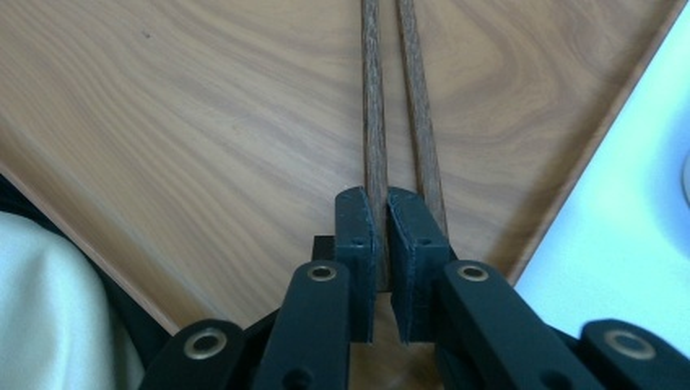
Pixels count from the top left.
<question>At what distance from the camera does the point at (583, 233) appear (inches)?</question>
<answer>The depth is 5 inches.</answer>
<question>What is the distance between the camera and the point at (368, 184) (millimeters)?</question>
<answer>102 millimeters from the camera.</answer>
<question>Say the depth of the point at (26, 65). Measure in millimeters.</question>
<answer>About 141 millimeters from the camera.</answer>
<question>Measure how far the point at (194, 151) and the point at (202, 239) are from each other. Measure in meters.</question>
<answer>Around 0.03 meters, point to point.</answer>
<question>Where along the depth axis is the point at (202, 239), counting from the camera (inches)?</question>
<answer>It's roughly 5 inches from the lens.</answer>
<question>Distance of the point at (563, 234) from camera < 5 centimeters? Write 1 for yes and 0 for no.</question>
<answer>0</answer>
